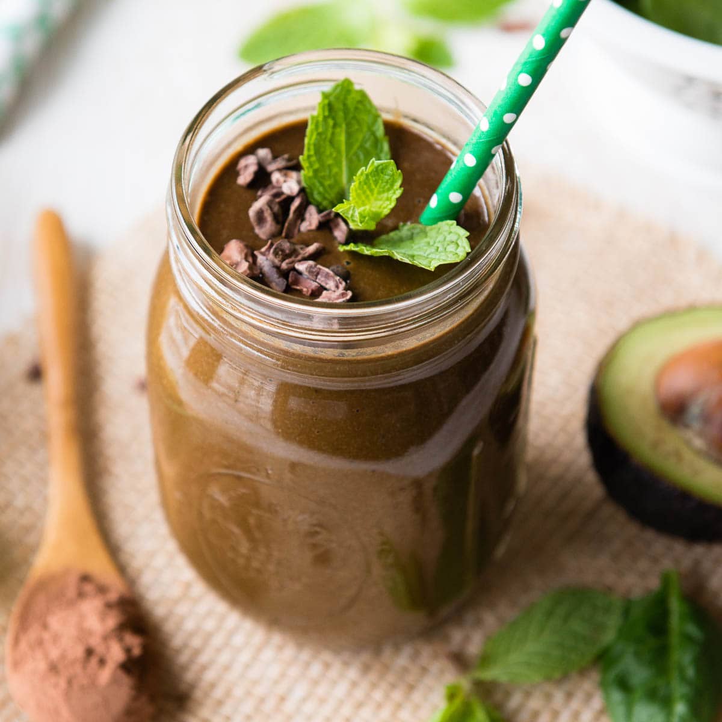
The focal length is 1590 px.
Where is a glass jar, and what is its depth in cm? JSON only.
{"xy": [338, 392], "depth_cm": 31.3}
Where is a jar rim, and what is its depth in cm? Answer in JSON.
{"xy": [361, 309], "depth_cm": 29.6}
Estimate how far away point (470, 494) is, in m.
0.352
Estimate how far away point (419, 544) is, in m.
0.353
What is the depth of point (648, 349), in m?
0.408
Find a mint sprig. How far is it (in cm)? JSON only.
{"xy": [552, 638], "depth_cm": 39.4}
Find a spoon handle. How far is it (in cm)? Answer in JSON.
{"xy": [62, 407], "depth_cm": 42.7}
